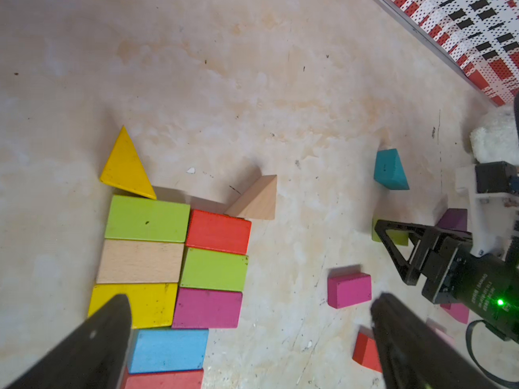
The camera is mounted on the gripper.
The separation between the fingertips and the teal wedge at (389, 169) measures 32.6 cm.
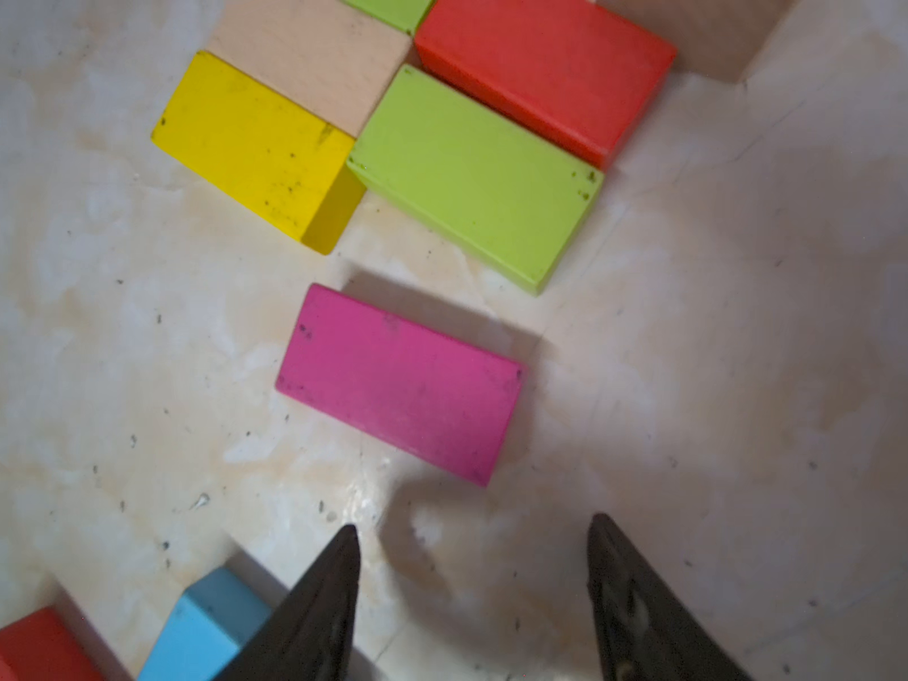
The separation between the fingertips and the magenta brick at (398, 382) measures 4.3 cm.
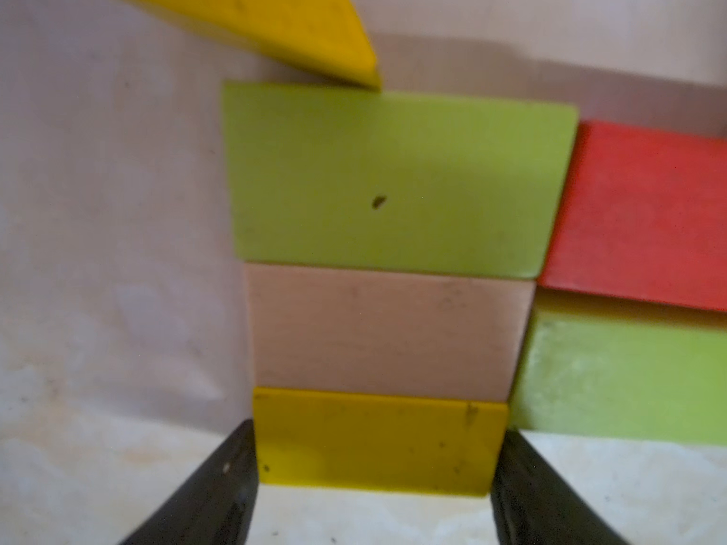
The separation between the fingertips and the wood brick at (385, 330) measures 4.5 cm.
